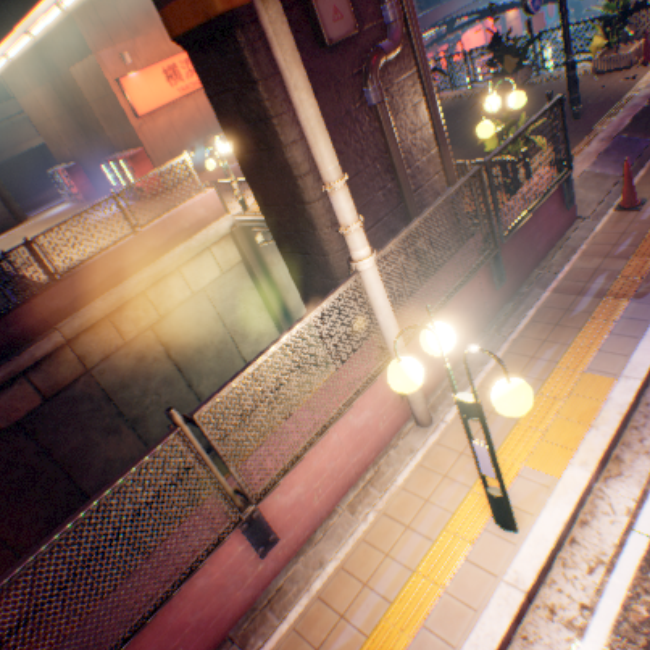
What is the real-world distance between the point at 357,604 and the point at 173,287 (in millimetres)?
12148

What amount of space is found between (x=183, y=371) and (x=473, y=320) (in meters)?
11.1

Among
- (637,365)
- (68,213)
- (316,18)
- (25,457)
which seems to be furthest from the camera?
(68,213)

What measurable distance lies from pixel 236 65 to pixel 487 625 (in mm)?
6339

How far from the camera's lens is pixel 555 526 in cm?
464

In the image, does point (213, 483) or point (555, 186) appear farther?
point (555, 186)

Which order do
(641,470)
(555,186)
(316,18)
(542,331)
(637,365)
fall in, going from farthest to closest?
(555,186) > (542,331) > (316,18) > (637,365) > (641,470)

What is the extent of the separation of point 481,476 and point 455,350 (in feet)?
8.32

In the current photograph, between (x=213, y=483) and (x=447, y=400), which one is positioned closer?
(x=213, y=483)

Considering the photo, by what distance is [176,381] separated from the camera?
626 inches

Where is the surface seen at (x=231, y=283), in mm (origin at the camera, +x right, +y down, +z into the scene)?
(-2973, -1351, 16639)

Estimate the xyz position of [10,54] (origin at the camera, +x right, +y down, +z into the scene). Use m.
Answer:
(-8.36, -7.23, 13.93)

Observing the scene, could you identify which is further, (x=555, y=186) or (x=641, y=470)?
(x=555, y=186)

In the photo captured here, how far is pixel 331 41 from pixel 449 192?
2.44 metres

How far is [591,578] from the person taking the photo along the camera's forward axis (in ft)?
14.3

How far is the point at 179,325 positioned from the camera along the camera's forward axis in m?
15.7

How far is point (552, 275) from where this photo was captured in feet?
25.4

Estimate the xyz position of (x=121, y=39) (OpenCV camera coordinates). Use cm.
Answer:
(-816, -1152, 2092)

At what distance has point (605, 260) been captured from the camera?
297 inches

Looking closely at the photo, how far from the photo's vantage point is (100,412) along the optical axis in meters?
14.5

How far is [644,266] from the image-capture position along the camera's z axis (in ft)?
23.3

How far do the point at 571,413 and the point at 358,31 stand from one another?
5503 millimetres

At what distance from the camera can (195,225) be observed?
15708 millimetres
